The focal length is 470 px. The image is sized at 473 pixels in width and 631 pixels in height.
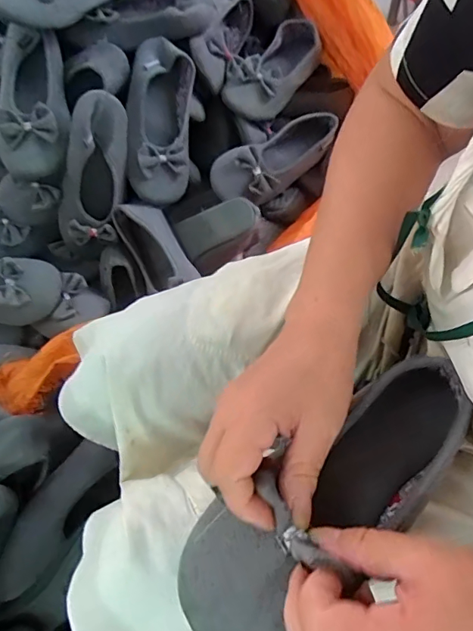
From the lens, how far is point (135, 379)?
1.251 feet

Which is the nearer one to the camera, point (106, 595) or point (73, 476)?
point (106, 595)

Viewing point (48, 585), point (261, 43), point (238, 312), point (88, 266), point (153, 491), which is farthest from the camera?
point (261, 43)

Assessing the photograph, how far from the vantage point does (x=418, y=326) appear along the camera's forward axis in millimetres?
383

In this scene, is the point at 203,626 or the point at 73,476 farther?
the point at 73,476

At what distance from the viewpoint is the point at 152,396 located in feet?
1.27

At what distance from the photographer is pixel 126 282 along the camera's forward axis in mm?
713

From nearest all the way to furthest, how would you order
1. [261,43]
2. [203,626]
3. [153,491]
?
[203,626]
[153,491]
[261,43]

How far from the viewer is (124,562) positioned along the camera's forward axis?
12.35 inches

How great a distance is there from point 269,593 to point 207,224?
1.790ft

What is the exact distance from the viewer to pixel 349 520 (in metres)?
0.31

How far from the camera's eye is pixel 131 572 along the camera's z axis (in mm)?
308

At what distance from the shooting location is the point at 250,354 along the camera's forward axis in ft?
1.26

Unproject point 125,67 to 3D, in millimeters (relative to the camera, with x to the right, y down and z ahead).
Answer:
(-164, -366, 715)

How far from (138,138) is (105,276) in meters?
0.21

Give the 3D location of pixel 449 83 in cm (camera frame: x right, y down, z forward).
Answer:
(13.2, -14.3, 29.3)

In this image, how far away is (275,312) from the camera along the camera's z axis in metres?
0.39

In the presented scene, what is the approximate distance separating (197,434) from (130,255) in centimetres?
37.8

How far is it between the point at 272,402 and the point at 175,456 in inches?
7.96

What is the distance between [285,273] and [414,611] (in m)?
0.27

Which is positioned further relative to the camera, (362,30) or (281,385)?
(362,30)

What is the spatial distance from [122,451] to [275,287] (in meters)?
0.19

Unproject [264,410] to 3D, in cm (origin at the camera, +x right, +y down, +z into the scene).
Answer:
(1.5, 5.3, 26.0)
